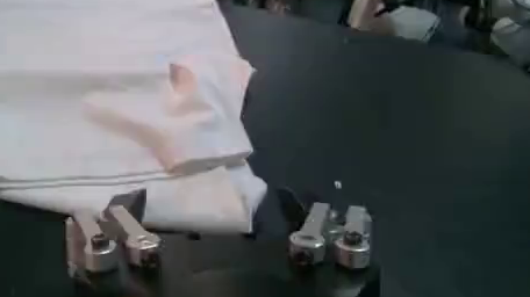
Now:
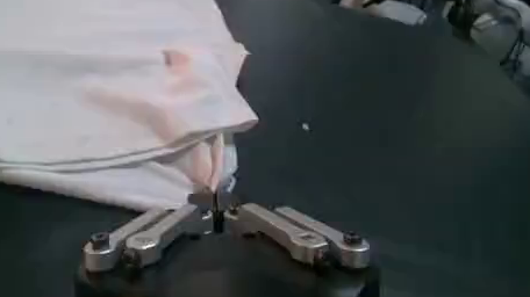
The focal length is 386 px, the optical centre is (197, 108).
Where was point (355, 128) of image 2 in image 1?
[391, 179]
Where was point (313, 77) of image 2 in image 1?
[338, 117]
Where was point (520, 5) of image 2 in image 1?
out of view
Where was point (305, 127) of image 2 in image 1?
[335, 182]
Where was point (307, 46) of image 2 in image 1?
[328, 80]
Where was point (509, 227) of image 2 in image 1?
out of view
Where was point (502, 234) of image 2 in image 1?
out of view
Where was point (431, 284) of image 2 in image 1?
out of view
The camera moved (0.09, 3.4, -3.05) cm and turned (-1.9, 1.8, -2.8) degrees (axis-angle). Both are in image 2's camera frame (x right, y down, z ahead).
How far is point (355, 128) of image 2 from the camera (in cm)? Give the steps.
Match in image 1: (391, 179)
Lens distortion: small
With the camera's turn undone = (391, 179) rotated by (1.9, -1.8, 2.8) degrees = (372, 174)
Disparity in y = 174 - 128 = 46 px
Pixels from centre = 174 - 108 = 66 px
Depth = (focal length × move down - pixels from centre × move ahead) / disparity = (386 × 3.4 - 66 × (-3.05)) / 46 = (1312.4 - (-201.3)) / 46 = 1513.7 / 46 = 32.9 cm
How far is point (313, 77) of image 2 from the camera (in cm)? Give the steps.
Match in image 1: (338, 117)
Lens distortion: small
With the camera's turn undone = (338, 117) rotated by (1.9, -1.8, 2.8) degrees = (324, 111)
Disparity in y = 111 - 77 = 34 px
Pixels from centre = 111 - 108 = 3 px
Depth = (focal length × move down - pixels from centre × move ahead) / disparity = (386 × 3.4 - 3 × (-3.05)) / 34 = (1312.4 - (-9.15)) / 34 = 1321.55 / 34 = 38.9 cm
